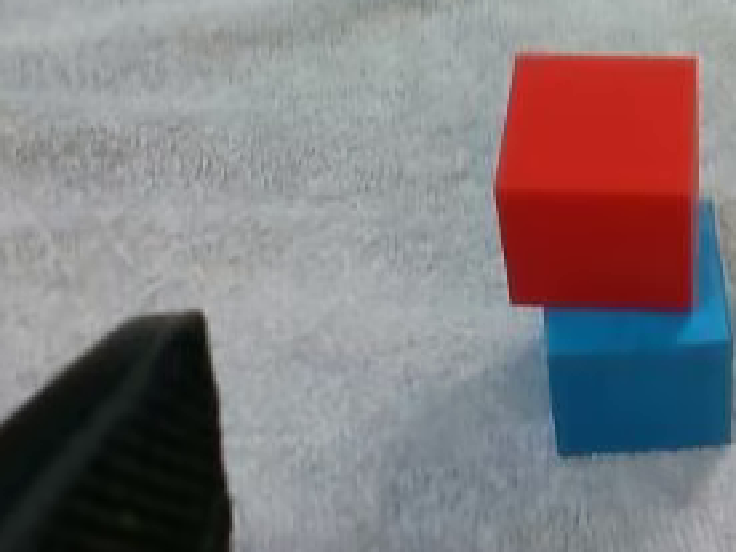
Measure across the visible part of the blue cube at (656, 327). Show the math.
Real span ≈ 3.7 cm
Endpoints: (546, 336), (732, 321)
Span in the image = √((732 − 546)² + (336 − 321)²) = 187 px
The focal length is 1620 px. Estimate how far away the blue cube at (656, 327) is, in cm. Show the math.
Distance from the camera = focal length × real span ÷ span in the image = 1620 × 3.7 ÷ 187 = 32.1 cm
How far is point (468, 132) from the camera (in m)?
0.416
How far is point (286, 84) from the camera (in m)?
0.432
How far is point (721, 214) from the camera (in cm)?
39.4
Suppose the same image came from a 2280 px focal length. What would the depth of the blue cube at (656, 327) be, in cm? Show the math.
Distance from the camera = focal length × real span ÷ span in the image = 2280 × 3.7 ÷ 187 = 45.1 cm
